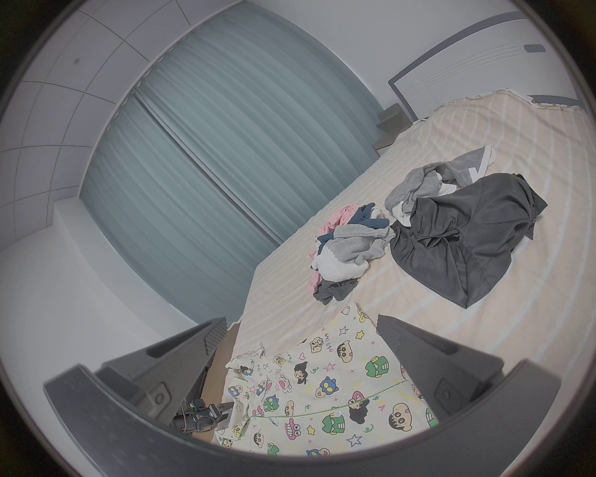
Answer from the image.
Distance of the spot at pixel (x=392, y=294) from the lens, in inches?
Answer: Estimated at 13.3 inches.
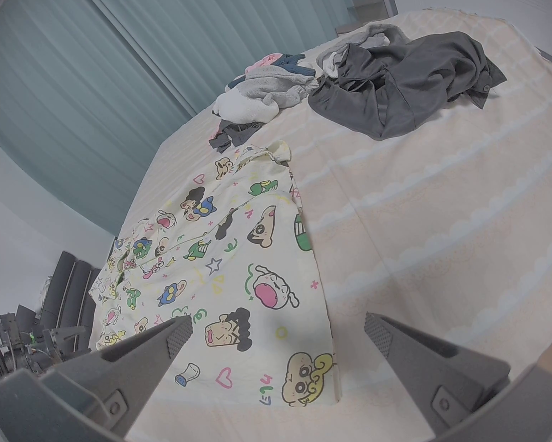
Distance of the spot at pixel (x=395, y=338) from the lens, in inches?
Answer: Estimated at 2.6 inches.
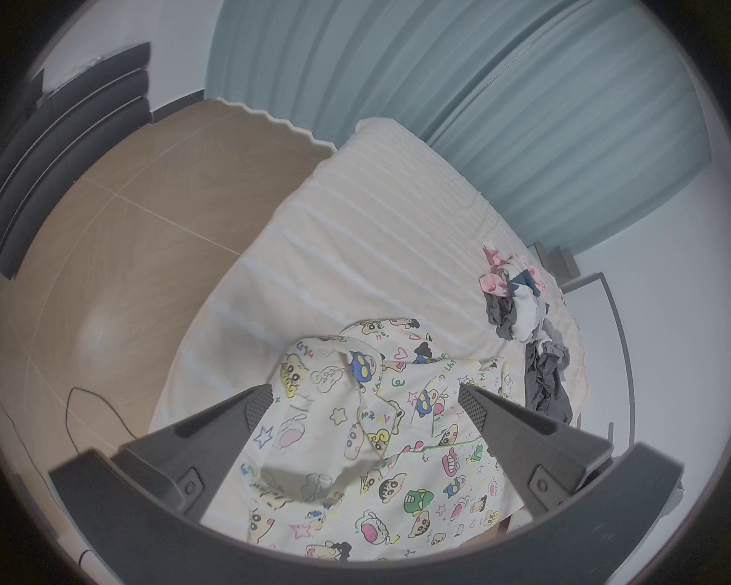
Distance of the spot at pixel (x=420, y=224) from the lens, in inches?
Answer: Estimated at 19.7 inches.
